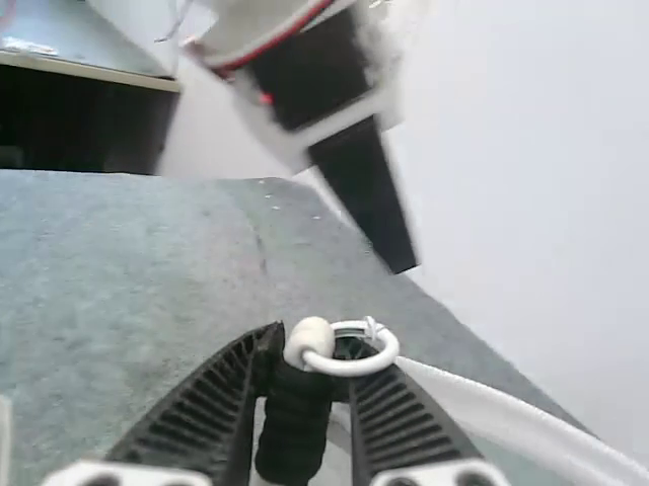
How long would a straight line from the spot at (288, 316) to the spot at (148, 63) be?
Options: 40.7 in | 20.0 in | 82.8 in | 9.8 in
40.7 in
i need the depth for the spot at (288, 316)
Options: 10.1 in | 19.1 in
19.1 in
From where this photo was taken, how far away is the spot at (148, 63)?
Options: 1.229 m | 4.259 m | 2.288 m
1.229 m
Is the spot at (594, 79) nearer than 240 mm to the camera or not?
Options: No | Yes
No
